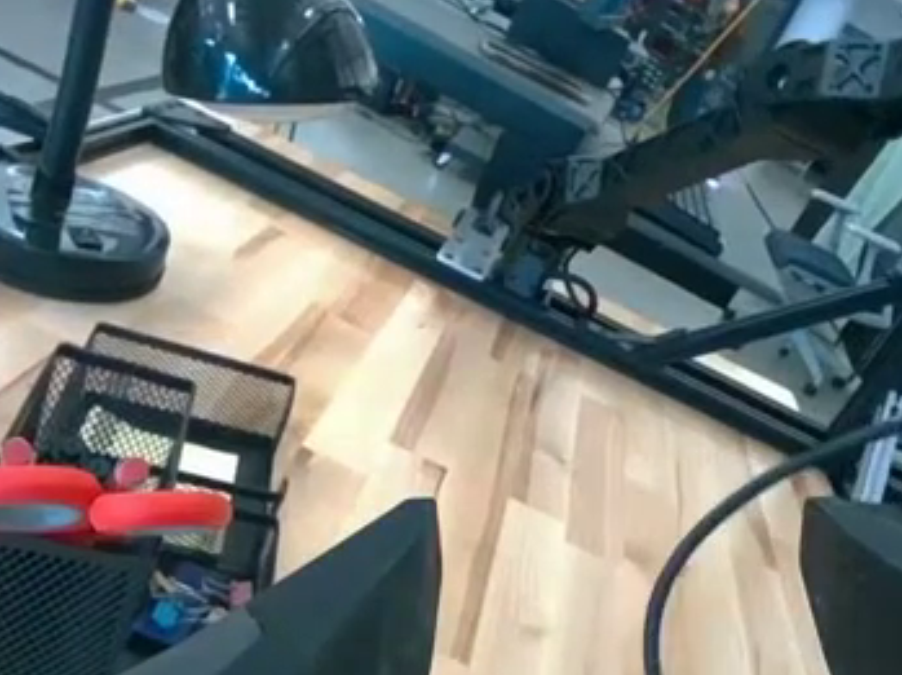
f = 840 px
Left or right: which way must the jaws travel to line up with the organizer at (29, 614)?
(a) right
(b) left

b

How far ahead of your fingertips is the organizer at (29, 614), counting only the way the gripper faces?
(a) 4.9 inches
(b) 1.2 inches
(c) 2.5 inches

a

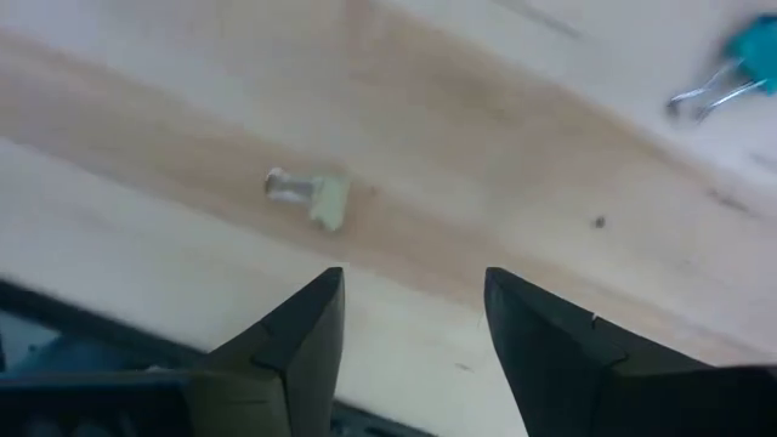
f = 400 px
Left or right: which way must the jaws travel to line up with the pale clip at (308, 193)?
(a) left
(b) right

a

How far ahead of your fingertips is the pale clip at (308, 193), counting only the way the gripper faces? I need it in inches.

0.8 inches

